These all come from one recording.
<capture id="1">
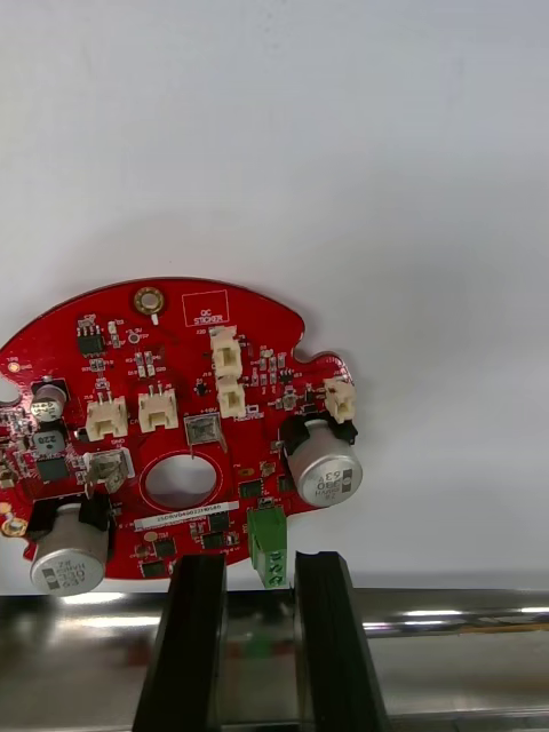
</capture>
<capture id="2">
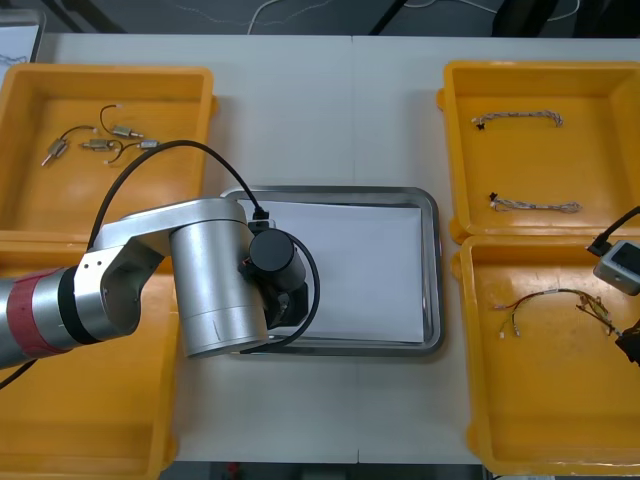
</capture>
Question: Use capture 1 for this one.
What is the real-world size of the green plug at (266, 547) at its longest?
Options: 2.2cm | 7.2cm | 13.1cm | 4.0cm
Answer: 2.2cm

